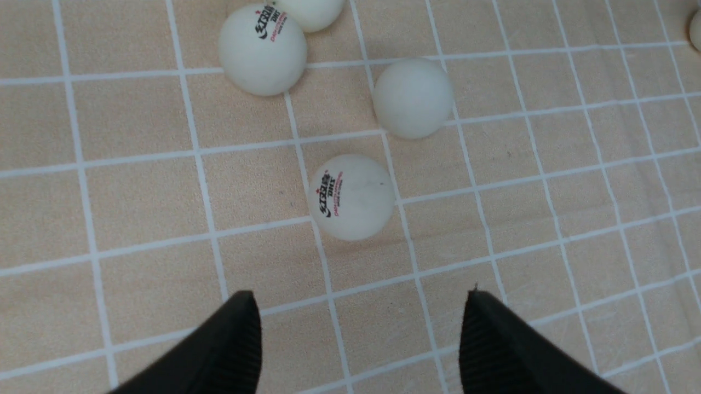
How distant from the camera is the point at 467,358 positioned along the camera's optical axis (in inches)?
4.38

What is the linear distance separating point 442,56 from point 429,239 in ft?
0.350

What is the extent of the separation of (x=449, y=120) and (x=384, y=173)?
7.8 centimetres

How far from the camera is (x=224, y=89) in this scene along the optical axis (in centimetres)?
23.5

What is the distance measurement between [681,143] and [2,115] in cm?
38.9

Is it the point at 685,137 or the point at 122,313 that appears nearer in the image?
the point at 122,313

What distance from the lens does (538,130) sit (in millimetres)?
295

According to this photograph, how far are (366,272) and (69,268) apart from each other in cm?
12.7

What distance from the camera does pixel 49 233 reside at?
19.8 cm

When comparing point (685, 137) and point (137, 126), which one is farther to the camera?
point (685, 137)

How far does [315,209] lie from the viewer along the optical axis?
0.217 metres

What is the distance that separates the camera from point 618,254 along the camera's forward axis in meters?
0.297

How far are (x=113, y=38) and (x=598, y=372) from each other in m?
0.300

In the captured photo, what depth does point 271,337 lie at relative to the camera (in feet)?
0.718

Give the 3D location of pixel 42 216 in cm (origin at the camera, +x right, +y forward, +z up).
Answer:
(-12.3, 19.8, -0.5)

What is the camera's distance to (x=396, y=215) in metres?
0.252

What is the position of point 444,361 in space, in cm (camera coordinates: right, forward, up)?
(4.5, 24.4, -7.8)

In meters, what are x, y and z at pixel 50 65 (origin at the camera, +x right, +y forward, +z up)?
(-0.128, 0.211, 0.059)

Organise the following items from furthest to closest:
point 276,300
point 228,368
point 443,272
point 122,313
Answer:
1. point 443,272
2. point 276,300
3. point 122,313
4. point 228,368

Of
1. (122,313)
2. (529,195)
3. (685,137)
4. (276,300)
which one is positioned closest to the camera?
(122,313)

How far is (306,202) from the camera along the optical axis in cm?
23.7

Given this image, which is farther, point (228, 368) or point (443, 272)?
point (443, 272)

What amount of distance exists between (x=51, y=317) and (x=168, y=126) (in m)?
0.091
